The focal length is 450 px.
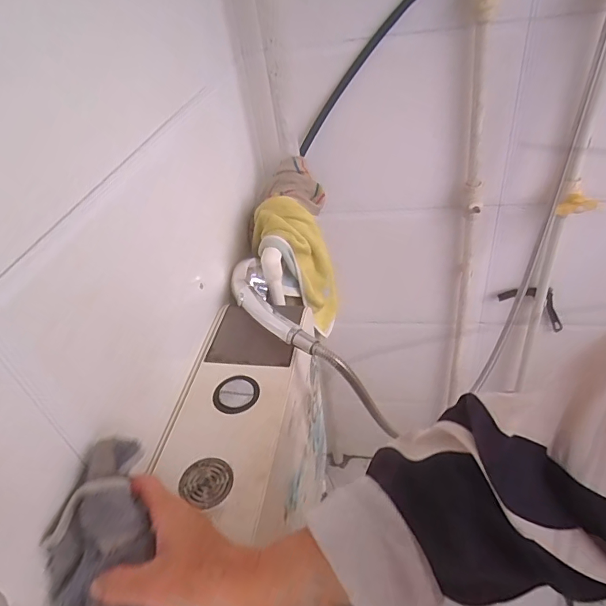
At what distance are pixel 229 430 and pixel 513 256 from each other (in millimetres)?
693

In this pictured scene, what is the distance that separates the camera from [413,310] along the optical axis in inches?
41.06

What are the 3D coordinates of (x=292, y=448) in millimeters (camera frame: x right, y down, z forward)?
(-14, 187, 582)

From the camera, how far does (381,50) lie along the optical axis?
2.233ft

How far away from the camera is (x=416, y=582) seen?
1.001 ft

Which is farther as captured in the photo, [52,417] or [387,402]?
[387,402]

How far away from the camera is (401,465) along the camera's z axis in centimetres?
35.2

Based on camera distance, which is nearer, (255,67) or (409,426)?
(255,67)

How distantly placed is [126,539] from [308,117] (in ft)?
2.60

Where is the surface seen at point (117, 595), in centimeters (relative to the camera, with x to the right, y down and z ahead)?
(-12.5, 19.7, 30.3)

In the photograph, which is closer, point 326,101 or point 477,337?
point 326,101

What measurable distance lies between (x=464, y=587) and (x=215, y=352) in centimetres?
37.5

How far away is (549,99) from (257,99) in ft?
1.55

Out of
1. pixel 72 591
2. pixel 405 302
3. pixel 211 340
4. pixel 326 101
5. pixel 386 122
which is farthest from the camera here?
pixel 405 302

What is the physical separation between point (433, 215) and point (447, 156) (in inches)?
4.58

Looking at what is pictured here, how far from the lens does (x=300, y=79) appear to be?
807mm

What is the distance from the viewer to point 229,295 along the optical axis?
673 mm

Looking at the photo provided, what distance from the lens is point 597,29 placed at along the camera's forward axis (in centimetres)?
67.4

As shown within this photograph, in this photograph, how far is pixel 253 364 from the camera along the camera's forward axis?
1.845 ft

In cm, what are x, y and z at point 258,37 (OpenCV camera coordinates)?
(-6.3, -38.0, 64.7)

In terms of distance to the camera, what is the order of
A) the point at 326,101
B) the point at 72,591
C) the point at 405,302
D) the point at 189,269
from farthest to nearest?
the point at 405,302, the point at 326,101, the point at 189,269, the point at 72,591

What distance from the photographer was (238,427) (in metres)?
0.50

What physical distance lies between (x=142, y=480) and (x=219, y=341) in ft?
0.87
